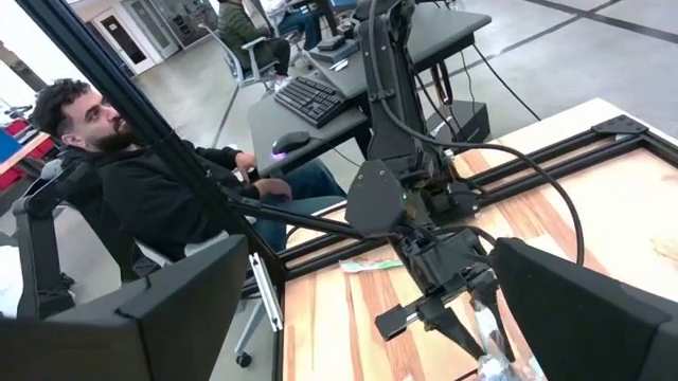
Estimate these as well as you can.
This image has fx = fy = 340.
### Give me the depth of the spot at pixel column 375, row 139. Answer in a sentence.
Measured from the camera, the spot at pixel column 375, row 139 is 0.432 m away.

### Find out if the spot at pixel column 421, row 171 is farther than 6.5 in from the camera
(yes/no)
Yes.

